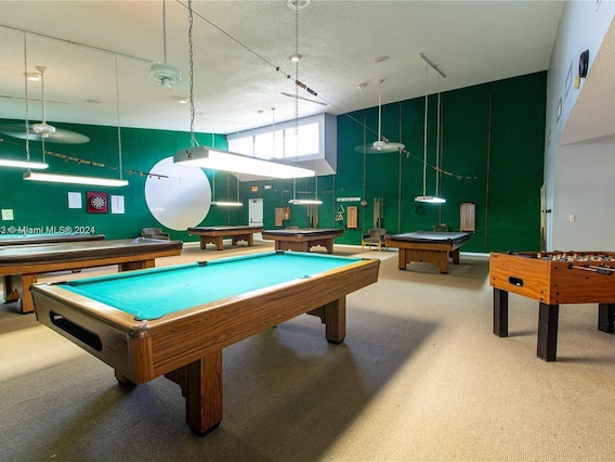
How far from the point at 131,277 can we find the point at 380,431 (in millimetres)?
2067

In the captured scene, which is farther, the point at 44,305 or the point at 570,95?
the point at 570,95

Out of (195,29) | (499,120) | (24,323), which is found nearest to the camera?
(24,323)

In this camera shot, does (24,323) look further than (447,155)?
No

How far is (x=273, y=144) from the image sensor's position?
10250mm

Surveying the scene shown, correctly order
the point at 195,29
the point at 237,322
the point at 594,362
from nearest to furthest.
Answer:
the point at 237,322 < the point at 594,362 < the point at 195,29

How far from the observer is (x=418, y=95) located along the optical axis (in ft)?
27.4

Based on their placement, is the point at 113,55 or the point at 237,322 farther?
the point at 113,55

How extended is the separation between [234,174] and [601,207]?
1052cm

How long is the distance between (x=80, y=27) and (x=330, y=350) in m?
4.90

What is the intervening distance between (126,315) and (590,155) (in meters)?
6.12

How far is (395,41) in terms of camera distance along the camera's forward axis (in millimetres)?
4999

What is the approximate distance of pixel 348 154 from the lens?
9935mm

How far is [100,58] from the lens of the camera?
4.63 metres

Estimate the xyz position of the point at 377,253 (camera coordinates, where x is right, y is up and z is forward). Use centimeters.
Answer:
(197, -63, 870)

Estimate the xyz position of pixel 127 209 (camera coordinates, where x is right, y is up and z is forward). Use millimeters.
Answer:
(-5410, 630, 9108)

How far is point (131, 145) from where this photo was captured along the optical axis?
9.08 m

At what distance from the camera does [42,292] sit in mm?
1778

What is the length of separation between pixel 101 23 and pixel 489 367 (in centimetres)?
560

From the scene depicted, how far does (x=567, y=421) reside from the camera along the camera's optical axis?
1717 mm

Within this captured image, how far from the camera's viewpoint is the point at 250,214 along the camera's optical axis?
481 inches

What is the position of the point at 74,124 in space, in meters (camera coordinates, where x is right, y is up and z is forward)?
(-6.09, 2.78, 7.91)

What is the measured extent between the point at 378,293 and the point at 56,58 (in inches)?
229
